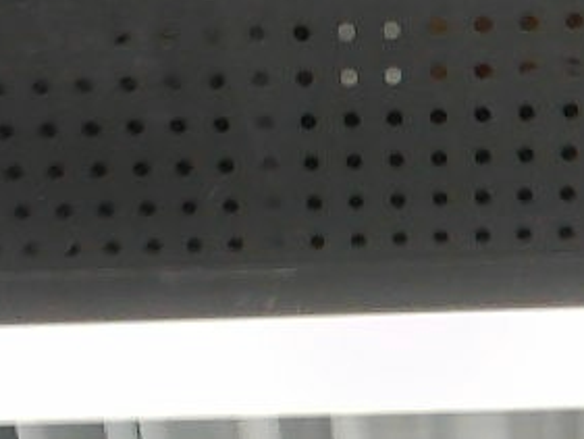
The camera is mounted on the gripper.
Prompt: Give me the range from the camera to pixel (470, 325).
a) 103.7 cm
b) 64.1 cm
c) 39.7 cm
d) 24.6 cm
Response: c

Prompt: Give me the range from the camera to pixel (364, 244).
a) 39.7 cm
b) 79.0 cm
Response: a

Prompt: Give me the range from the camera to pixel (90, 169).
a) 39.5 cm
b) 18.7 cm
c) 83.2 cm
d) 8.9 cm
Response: a

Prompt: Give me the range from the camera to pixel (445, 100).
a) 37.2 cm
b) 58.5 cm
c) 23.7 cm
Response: a

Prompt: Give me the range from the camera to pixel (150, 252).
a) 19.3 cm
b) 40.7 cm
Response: b

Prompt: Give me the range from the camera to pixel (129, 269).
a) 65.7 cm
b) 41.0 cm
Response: b

